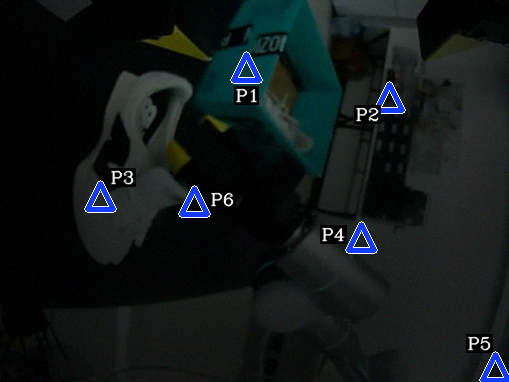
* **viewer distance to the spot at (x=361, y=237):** 2980 mm
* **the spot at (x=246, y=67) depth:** 481 mm
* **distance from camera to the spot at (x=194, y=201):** 593 mm
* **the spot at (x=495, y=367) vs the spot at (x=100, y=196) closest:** The spot at (x=100, y=196)
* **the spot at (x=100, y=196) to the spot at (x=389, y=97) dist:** 3311 mm
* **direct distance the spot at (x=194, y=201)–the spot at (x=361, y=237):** 2763 mm
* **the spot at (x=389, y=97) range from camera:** 2929 mm
